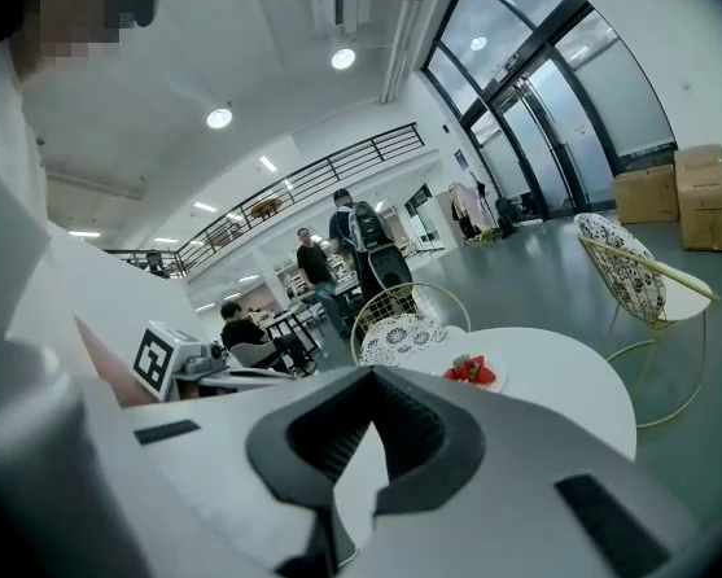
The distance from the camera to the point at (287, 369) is 203.3 centimetres.
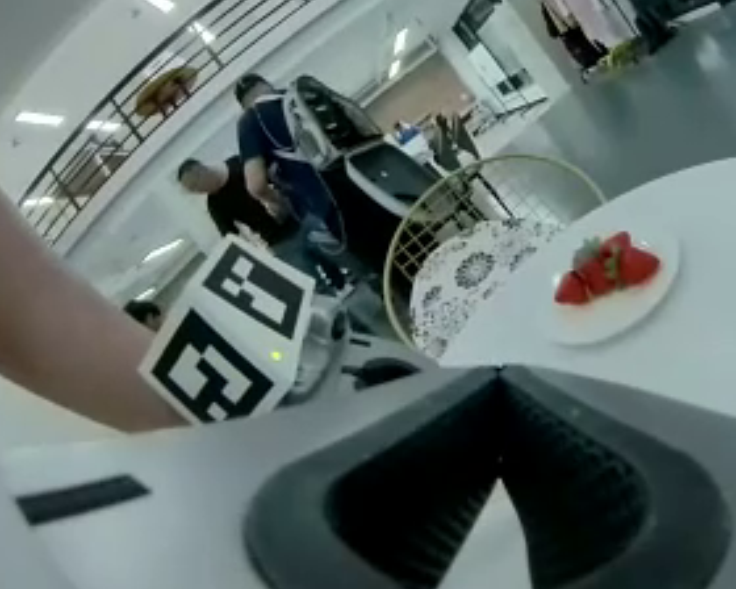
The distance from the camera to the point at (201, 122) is 449.8 centimetres.
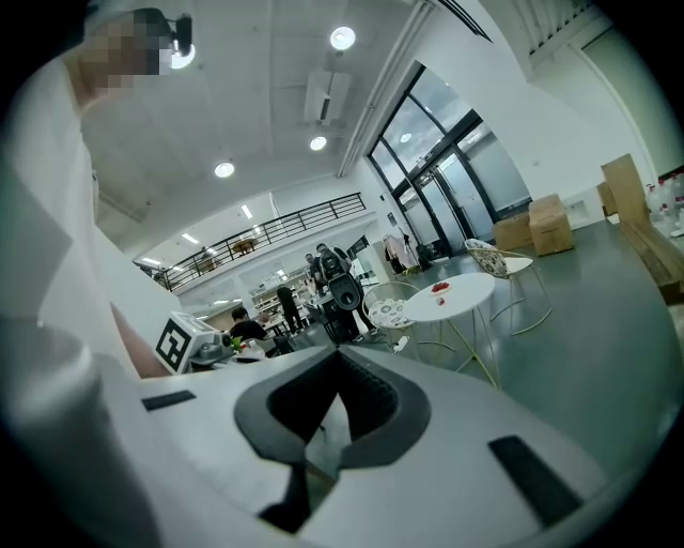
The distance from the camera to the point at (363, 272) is 644.3 centimetres.
